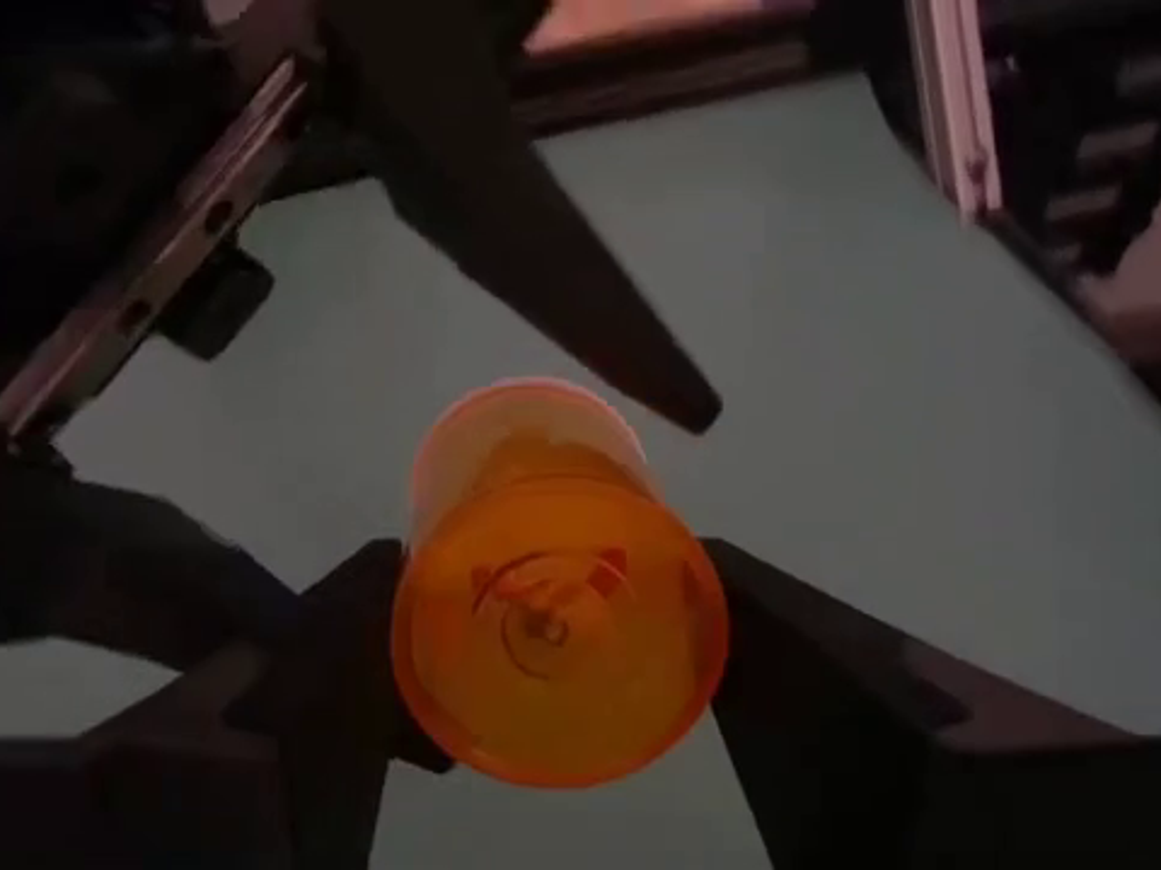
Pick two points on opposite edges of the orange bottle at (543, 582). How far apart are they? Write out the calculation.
True span ≈ 3.5 cm
Edge pixels: (410, 564), (724, 607)
Span in the image = √((724 − 410)² + (607 − 564)²) = 317 px
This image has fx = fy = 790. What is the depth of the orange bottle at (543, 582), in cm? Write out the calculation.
Depth = focal length × true span / span in the image = 790 × 3.5 / 317 = 8.7 cm
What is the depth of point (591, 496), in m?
0.086
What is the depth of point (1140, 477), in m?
0.246
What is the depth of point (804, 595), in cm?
8.6
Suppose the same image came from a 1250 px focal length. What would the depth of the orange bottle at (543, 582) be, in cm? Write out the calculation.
Depth = focal length × true span / span in the image = 1250 × 3.5 / 317 = 13.8 cm
